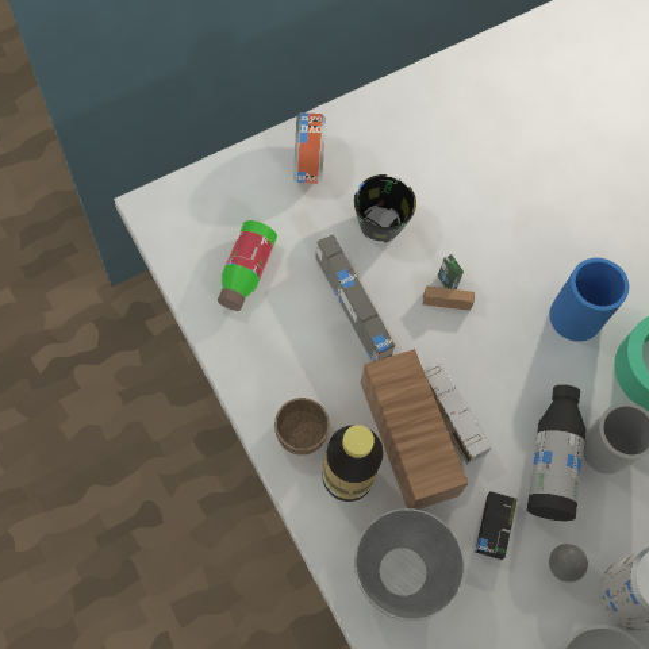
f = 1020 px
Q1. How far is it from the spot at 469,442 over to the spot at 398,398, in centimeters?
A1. 10 cm

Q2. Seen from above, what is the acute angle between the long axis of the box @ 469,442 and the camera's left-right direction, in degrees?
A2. 63 degrees

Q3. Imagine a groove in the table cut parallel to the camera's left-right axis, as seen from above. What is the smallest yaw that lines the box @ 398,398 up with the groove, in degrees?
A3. 71 degrees

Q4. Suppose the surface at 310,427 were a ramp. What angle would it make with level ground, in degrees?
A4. 0 degrees

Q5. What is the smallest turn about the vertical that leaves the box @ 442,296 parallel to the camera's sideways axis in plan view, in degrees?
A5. 7 degrees

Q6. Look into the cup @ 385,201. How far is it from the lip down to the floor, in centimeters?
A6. 6 cm

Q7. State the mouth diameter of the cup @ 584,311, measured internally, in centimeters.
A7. 5 cm

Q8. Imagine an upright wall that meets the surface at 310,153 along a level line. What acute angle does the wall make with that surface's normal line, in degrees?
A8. 40 degrees

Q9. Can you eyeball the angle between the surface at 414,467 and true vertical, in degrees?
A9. 90 degrees

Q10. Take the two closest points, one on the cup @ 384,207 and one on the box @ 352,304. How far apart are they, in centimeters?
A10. 4 cm

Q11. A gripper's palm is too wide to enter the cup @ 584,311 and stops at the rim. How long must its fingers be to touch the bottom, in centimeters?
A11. 9 cm

